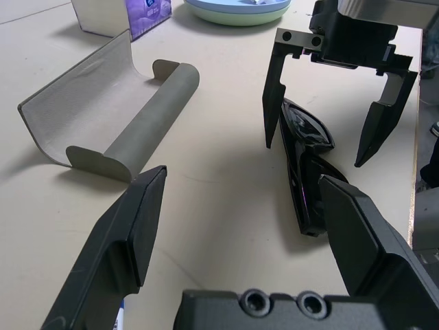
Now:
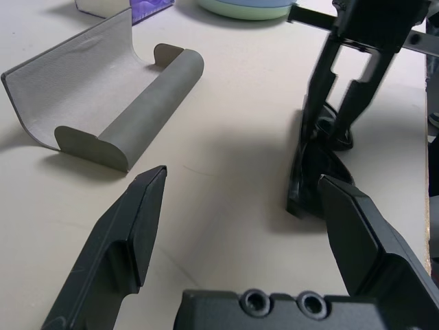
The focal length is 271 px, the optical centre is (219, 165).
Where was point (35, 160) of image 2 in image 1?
[50, 177]
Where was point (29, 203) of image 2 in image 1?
[47, 215]
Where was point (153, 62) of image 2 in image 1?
[152, 76]
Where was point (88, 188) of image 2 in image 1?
[97, 199]
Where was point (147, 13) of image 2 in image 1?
[146, 28]
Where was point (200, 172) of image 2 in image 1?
[198, 179]
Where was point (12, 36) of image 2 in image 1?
[24, 61]
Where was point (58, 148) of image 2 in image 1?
[70, 165]
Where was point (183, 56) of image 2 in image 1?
[179, 71]
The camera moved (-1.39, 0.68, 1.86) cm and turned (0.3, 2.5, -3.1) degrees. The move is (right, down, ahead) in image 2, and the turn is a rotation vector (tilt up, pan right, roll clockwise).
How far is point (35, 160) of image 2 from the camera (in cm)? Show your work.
In image 1: (50, 177)
Lens distortion: small
With the camera's turn undone = (50, 177) rotated by (-0.3, -2.5, 3.1) degrees = (33, 169)
Shift in y = 169 − 160 = 9 px, too small to triangulate
Estimated depth ≈ 19.7 cm
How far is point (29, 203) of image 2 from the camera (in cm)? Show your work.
In image 1: (47, 215)
Lens distortion: small
With the camera's turn undone = (47, 215) rotated by (-0.3, -2.5, 3.1) degrees = (27, 208)
Shift in y = 208 − 203 = 5 px, too small to triangulate
Estimated depth ≈ 17.3 cm
